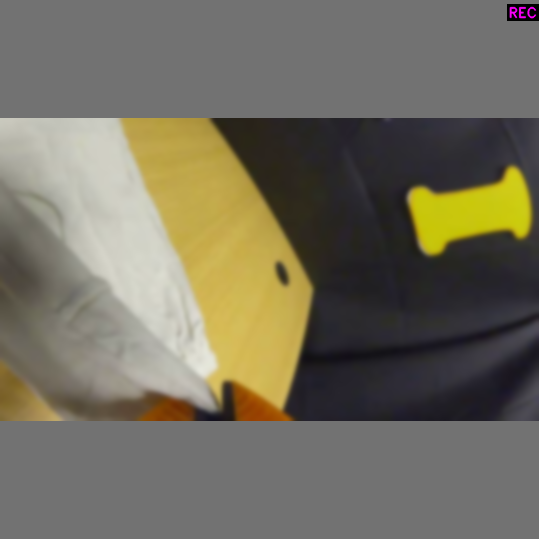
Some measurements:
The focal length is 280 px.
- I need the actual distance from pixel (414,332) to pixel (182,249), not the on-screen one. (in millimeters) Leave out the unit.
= 630
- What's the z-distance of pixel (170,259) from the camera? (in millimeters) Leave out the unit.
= 291
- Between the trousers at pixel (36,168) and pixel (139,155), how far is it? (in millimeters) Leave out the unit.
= 169
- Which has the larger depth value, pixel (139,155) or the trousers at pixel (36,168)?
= pixel (139,155)
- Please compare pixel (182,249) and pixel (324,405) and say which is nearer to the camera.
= pixel (182,249)
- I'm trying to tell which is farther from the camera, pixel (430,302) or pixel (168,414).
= pixel (430,302)
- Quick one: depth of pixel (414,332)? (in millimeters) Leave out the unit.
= 636
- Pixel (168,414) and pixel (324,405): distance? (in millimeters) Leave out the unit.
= 745
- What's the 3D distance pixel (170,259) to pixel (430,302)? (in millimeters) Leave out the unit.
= 597
